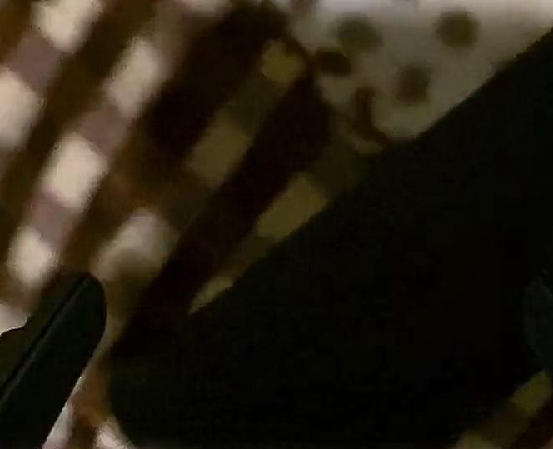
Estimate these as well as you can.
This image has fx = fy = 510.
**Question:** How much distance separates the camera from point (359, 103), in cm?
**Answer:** 11.5 cm.

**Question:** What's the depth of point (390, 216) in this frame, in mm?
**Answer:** 120 mm.

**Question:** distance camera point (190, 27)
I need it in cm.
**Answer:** 11.4 cm.

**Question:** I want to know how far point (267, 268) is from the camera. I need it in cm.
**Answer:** 12.4 cm.

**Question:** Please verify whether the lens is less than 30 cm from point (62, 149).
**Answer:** Yep.

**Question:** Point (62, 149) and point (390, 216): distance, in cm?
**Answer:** 8.3 cm.

